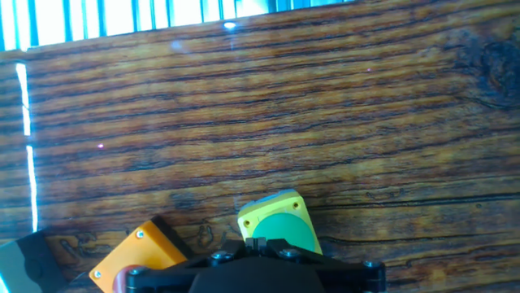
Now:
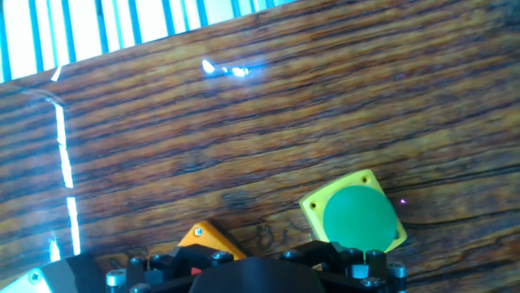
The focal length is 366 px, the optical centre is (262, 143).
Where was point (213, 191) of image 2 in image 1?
[162, 190]
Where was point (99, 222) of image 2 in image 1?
[52, 206]
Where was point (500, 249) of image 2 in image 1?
[408, 269]
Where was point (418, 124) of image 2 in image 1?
[359, 150]
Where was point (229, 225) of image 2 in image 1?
[174, 222]
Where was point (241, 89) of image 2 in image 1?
[200, 96]
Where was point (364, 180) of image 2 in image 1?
[295, 205]
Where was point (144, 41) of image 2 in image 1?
[108, 32]
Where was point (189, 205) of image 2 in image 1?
[138, 200]
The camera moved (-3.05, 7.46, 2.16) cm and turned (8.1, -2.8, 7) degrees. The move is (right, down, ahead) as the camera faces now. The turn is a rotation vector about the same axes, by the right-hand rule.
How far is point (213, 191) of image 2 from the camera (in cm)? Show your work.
Match in image 1: (162, 190)
Lens distortion: small
Corrected for the turn = (162, 190) rotated by (-8.1, 2.8, -7) degrees = (188, 254)
Shift in y = 254 − 191 = 63 px
Pixels from centre = 254 − 143 = 111 px
Depth = (focal length × move down − pixels from centre × move ahead) / shift = (366 × 7.46 − 111 × 2.16) / 63 = (2730.36 − 239.76) / 63 = 2490.6 / 63 = 39.5 cm
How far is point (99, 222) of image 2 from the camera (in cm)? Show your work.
Match in image 1: (52, 206)
Lens distortion: small
Corrected for the turn = (52, 206) rotated by (-8.1, 2.8, -7) degrees = (80, 283)
Shift in y = 283 − 222 = 61 px
Pixels from centre = 283 − 143 = 140 px
Depth = (focal length × move down − pixels from centre × move ahead) / shift = (366 × 7.46 − 140 × 2.16) / 61 = (2730.36 − 302.4) / 61 = 2427.96 / 61 = 39.8 cm
